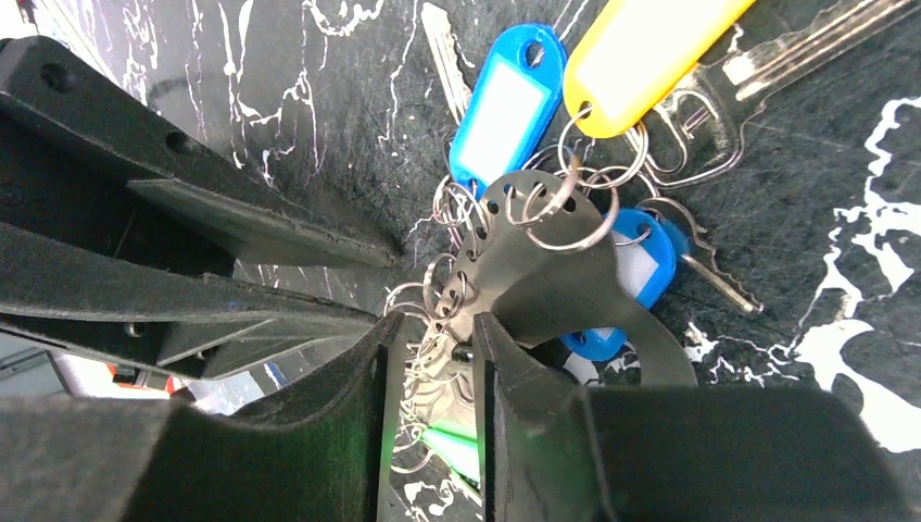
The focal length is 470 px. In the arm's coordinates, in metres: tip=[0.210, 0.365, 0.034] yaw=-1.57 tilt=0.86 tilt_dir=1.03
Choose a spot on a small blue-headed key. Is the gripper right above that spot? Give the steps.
Small blue-headed key: at (516, 98)
Where the gripper would land: (462, 307)
Gap right in the image ≈ 0.018 m
Gap up in the image ≈ 0.067 m
Image right, in the arm's axes = (cos(yaw), sin(yaw)) = (cos(-1.57), sin(-1.57)) = (0.001, -1.000)
Image up, in the arm's axes = (-sin(yaw), cos(yaw)) = (1.000, 0.001)
Move = gap right × image right + gap up × image up = 0.018 × (0.001, -1.000) + 0.067 × (1.000, 0.001) = (0.067, -0.018) m
Goal = tip + move = (0.210, 0.365) + (0.067, -0.018) = (0.277, 0.347) m
Length of the move = √(0.067² + (-0.018)²) = 0.069 m
Lined up (within 0.02 m)? 0.069 ≥ 0.02, so no
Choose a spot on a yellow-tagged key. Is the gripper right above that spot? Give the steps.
Yellow-tagged key: at (641, 48)
Where the gripper would land: (462, 307)
Gap right in the image ≈ 0.048 m
Gap up in the image ≈ 0.079 m
Image right, in the arm's axes = (cos(yaw), sin(yaw)) = (cos(-1.57), sin(-1.57)) = (0.001, -1.000)
Image up, in the arm's axes = (-sin(yaw), cos(yaw)) = (1.000, 0.001)
Move = gap right × image right + gap up × image up = 0.048 × (0.001, -1.000) + 0.079 × (1.000, 0.001) = (0.079, -0.048) m
Goal = tip + move = (0.210, 0.365) + (0.079, -0.048) = (0.289, 0.317) m
Length of the move = √(0.079² + (-0.048)²) = 0.092 m
Lined up (within 0.02 m)? 0.092 ≥ 0.02, so no
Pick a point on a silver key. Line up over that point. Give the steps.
Silver key: at (663, 207)
Where the gripper would land: (462, 307)
Gap right in the image ≈ 0.057 m
Gap up in the image ≈ 0.048 m
Image right, in the arm's axes = (cos(yaw), sin(yaw)) = (cos(-1.57), sin(-1.57)) = (0.001, -1.000)
Image up, in the arm's axes = (-sin(yaw), cos(yaw)) = (1.000, 0.001)
Move = gap right × image right + gap up × image up = 0.057 × (0.001, -1.000) + 0.048 × (1.000, 0.001) = (0.048, -0.057) m
Goal = tip + move = (0.210, 0.365) + (0.048, -0.057) = (0.258, 0.308) m
Length of the move = √(0.048² + (-0.057)²) = 0.075 m
Already lined up (within 0.02 m)? 0.075 ≥ 0.02, so no
